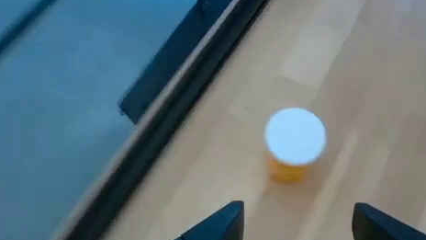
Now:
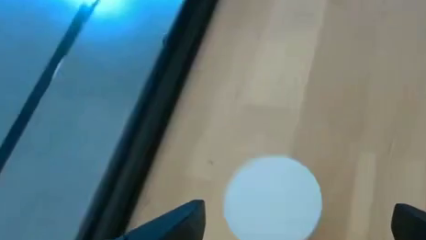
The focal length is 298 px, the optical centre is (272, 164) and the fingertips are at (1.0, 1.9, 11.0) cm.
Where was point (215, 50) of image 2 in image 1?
[264, 30]
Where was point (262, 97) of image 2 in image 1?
[292, 73]
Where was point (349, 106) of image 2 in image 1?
[351, 97]
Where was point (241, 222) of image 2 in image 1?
[276, 142]
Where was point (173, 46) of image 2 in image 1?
[232, 20]
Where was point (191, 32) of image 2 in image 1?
[248, 14]
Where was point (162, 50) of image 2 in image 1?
[224, 20]
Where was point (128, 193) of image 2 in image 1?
[181, 114]
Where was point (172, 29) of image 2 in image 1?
[235, 7]
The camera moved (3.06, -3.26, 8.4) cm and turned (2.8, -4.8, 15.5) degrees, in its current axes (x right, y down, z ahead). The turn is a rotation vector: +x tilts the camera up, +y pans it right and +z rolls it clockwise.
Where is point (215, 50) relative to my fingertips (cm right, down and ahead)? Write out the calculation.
Match in image 1: (264, 30)
Lens distortion: small
Corrected for the turn = (264, 30) rotated by (-2.8, 4.8, -15.5) degrees = (256, 51)
Parallax in x = 256 - 215 = 41 px
Pixels from centre = 256 - 272 = -16 px
Depth = (focal length · move right - pixels from centre · move ahead) / parallax = (298 · 3.06 - (-16) · 8.4) / 41 = (911.88 - (-134.4)) / 41 = 1046.28 / 41 = 25.5 cm
Right of the camera = (x - centre x) · depth / focal length = (215 - 272) · 25.5 / 298 = -4.9 cm
Down from the camera = (y - centre y) · depth / focal length = (50 - 164) · 25.5 / 298 = -9.8 cm
From the fingertips = (right, down, depth) - fingertips = (-4.9, -9.8, 25.5) - (1.0, 1.9, 11.0) = (-5.9, -11.7, 14.5) cm
Between the fingers? no
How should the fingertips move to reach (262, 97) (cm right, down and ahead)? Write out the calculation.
Match in image 1: (292, 73)
Lens distortion: small
Corrected for the turn = (292, 73) rotated by (-2.8, 4.8, -15.5) degrees = (294, 83)
Parallax in x = 294 - 262 = 32 px
Pixels from centre = 294 - 272 = 22 px
Depth = (focal length · move right - pixels from centre · move ahead) / parallax = (298 · 3.06 - 22 · 8.4) / 32 = (911.88 - 184.8) / 32 = 727.08 / 32 = 22.7 cm
Right of the camera = (x - centre x) · depth / focal length = (262 - 272) · 22.7 / 298 = -0.8 cm
Down from the camera = (y - centre y) · depth / focal length = (97 - 164) · 22.7 / 298 = -5.1 cm
From the fingertips = (right, down, depth) - fingertips = (-0.8, -5.1, 22.7) - (1.0, 1.9, 11.0) = (-1.8, -7.0, 11.7) cm
Between the fingers? no
